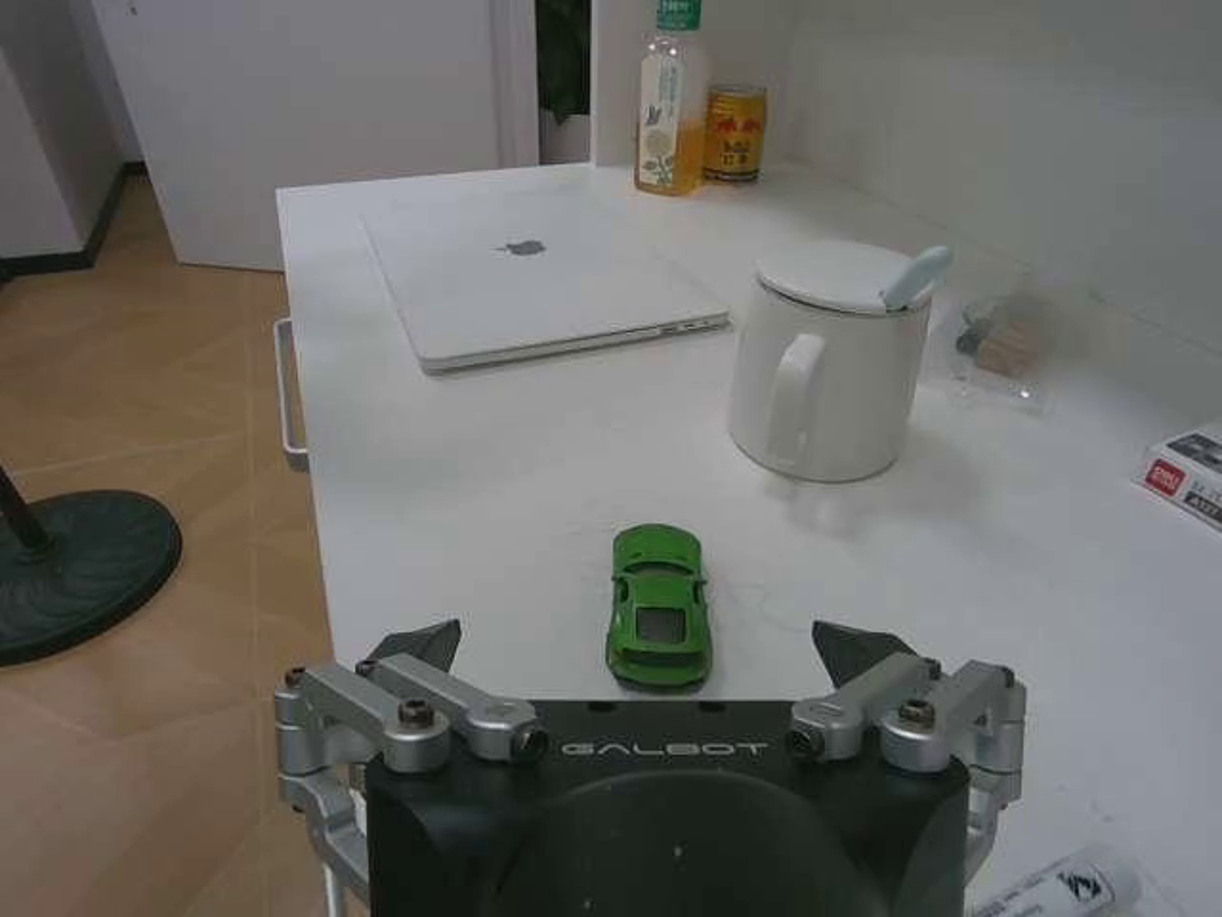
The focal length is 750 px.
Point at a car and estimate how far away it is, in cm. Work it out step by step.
Position in the image: (659, 604)
Endpoints: (611, 607), (707, 607)
Size in pixels = 707 - 611 = 96 px
Actual size ≈ 3.5 cm
Depth = focal length * actual size / size in pixels = 750 * 3.5 / 96 = 27.3 cm
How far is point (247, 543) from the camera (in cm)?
140.3
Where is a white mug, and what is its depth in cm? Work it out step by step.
Position in the image: (825, 383)
Endpoints: (797, 479), (858, 244)
Size in pixels = sqrt((858 - 797)^2 + (479 - 244)^2) = 243 px
Actual size ≈ 11.8 cm
Depth = focal length * actual size / size in pixels = 750 * 11.8 / 243 = 36.4 cm
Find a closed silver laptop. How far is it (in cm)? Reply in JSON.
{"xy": [545, 287], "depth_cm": 52.0}
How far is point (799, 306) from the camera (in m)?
0.324
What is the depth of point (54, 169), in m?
2.333
